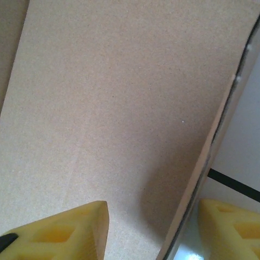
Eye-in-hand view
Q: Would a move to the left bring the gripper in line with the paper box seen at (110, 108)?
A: Yes
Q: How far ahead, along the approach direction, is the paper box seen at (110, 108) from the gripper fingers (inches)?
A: ~1.8 inches
